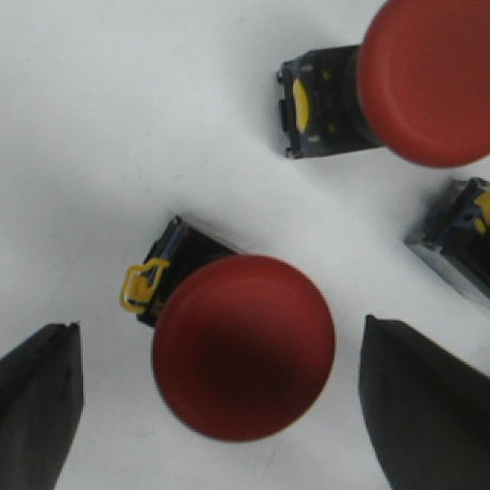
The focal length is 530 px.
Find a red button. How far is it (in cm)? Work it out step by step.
Pixel: (242, 347)
Edge pixels: (201, 433), (286, 263)
Size in pixels = √((286 − 201)² + (433 − 263)²) = 190 px
Actual size ≈ 3.8 cm
Depth = focal length × actual size ÷ size in pixels = 530 × 3.8 ÷ 190 = 10.6 cm
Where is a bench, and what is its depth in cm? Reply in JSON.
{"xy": [38, 162], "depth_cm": 16.9}
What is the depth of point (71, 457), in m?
0.18
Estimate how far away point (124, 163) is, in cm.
17.3
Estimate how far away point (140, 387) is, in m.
0.18
